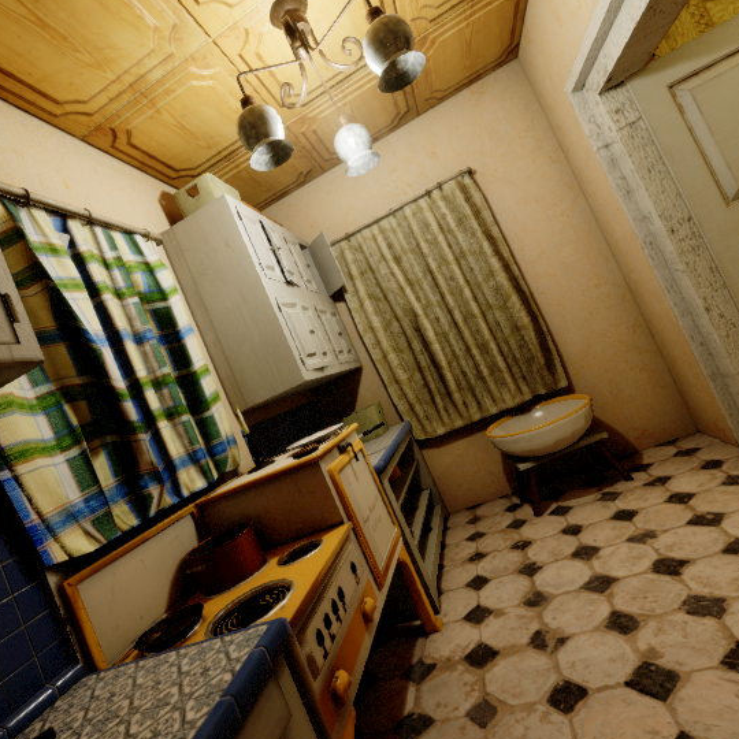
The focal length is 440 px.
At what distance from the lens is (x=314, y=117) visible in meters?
2.80

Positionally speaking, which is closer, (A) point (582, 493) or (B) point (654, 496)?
(B) point (654, 496)

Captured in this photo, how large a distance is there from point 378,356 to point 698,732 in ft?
8.50

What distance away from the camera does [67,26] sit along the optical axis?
62.5 inches

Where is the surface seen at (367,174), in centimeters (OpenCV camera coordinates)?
(-2, -156, 348)

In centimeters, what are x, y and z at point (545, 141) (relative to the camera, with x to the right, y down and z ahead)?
(125, -164, 321)

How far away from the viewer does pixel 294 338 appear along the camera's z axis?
238 centimetres

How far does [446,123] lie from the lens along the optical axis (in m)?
3.33

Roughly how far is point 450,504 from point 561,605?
158 cm

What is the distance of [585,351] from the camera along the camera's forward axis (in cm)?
325

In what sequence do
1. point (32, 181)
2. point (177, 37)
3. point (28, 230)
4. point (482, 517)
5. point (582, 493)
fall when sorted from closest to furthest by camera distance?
point (28, 230) < point (32, 181) < point (177, 37) < point (582, 493) < point (482, 517)

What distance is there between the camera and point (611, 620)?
1771 millimetres

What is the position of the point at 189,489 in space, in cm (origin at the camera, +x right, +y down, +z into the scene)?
(-74, 49, 175)

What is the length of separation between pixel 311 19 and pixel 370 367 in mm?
2272

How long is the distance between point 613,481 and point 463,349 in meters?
1.29

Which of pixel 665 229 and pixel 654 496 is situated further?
pixel 654 496

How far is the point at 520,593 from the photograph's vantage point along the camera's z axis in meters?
2.17

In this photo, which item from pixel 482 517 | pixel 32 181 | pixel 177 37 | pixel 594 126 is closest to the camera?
pixel 32 181

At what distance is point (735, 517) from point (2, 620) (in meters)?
2.75

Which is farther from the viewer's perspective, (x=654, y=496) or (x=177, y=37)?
(x=654, y=496)

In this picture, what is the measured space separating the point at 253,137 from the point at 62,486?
4.87 feet

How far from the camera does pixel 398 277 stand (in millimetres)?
3374

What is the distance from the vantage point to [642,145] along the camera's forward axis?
2.35 m
